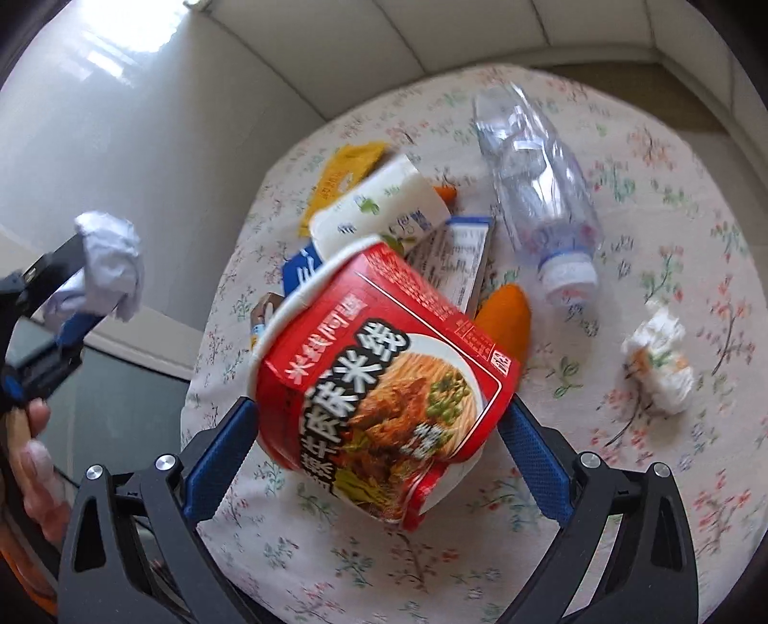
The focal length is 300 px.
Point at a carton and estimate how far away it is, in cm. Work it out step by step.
Position in the image: (379, 211)
Endpoints: (322, 261), (431, 182)
Span in pixels = sqrt((431 - 322)^2 + (261 - 182)^2) = 135 px
Physical span: about 8.1 cm
Distance from the camera = focal length * physical span / span in pixels = 300 * 8.1 / 135 = 18.0 cm
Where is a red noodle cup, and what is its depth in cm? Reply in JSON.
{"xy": [379, 384], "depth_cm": 9.2}
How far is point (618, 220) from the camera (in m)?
0.140
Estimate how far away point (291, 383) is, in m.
0.093
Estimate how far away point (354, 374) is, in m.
0.093
